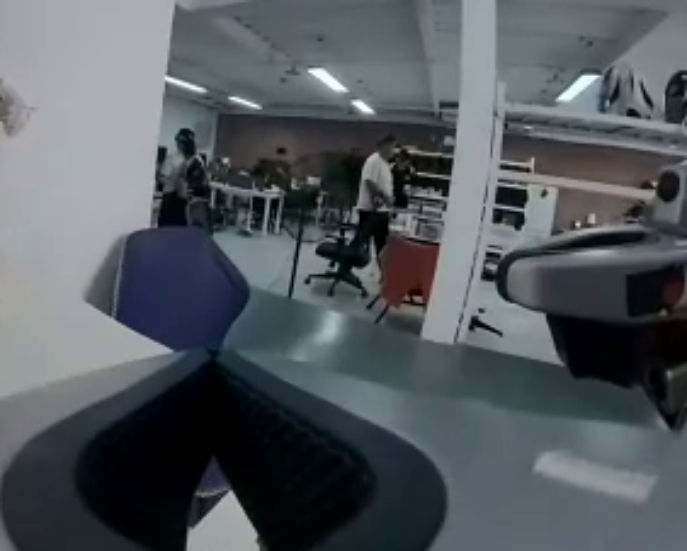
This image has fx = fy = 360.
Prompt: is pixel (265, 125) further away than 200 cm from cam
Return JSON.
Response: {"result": true}

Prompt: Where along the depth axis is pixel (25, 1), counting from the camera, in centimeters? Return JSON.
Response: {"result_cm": 35.4}

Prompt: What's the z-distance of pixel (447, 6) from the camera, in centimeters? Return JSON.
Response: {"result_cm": 245.9}

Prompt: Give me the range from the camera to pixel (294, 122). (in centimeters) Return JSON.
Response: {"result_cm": 471.9}

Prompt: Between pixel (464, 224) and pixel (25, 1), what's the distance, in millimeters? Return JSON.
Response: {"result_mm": 2363}

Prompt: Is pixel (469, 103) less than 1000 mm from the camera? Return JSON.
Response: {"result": false}

